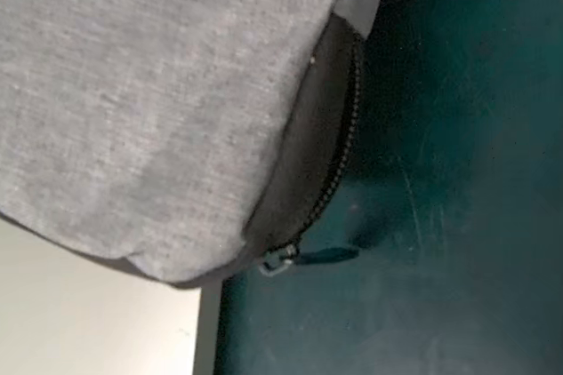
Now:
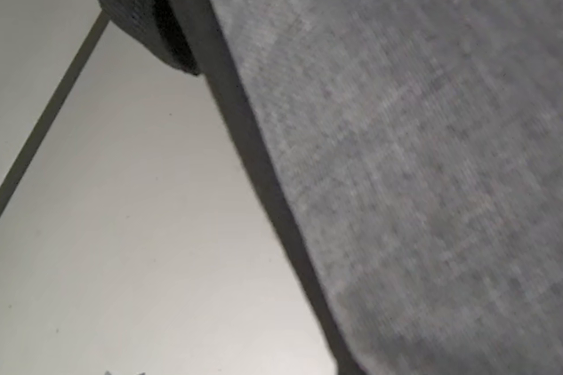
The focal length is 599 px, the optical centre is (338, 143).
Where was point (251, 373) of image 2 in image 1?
out of view
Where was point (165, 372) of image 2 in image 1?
out of view
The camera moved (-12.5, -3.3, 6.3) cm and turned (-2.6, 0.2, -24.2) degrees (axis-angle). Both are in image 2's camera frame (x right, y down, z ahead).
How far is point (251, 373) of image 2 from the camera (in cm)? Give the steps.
Match in image 1: out of view, so can't triangulate
Estimated depth: about 16.7 cm
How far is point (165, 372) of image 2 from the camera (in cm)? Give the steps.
Match in image 1: out of view, so can't triangulate
Estimated depth: about 17.8 cm
